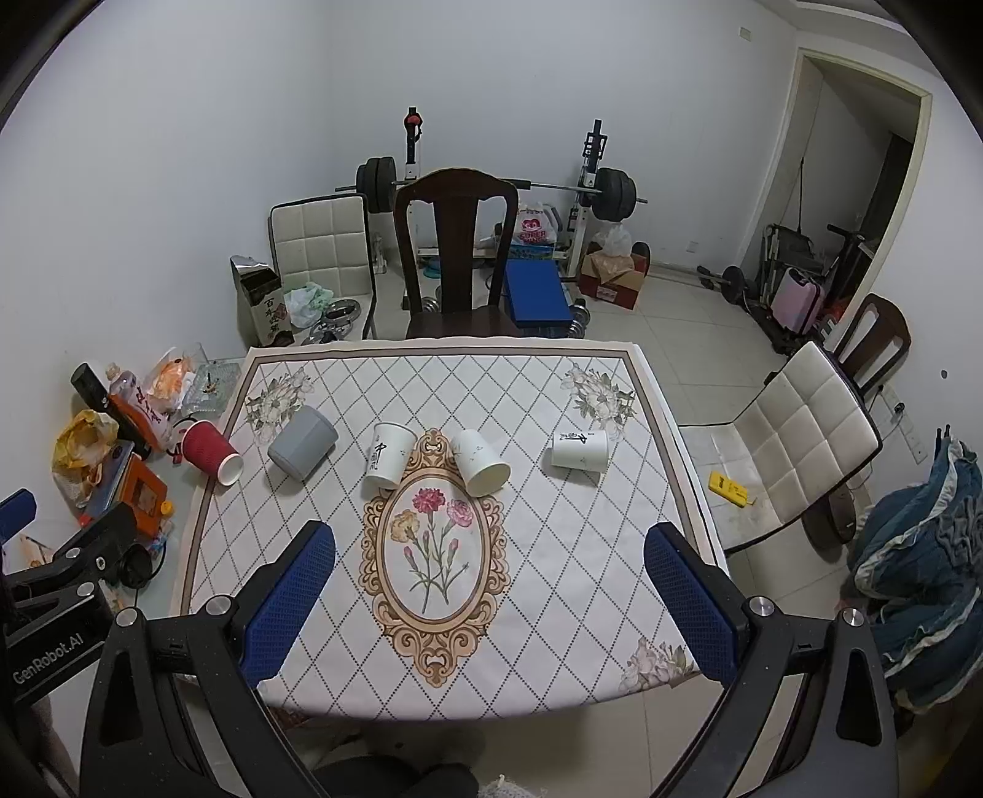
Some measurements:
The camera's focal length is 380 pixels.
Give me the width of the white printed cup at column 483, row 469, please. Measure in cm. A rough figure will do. Roughly 6 centimeters.
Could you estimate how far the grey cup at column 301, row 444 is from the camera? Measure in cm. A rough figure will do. Roughly 54 centimeters.
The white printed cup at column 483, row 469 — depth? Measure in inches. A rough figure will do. Roughly 21 inches.
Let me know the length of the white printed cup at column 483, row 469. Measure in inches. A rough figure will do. Roughly 4 inches.
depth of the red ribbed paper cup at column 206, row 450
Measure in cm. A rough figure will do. Roughly 51 centimeters.
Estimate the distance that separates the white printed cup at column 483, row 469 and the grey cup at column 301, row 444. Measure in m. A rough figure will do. Roughly 0.28 meters.
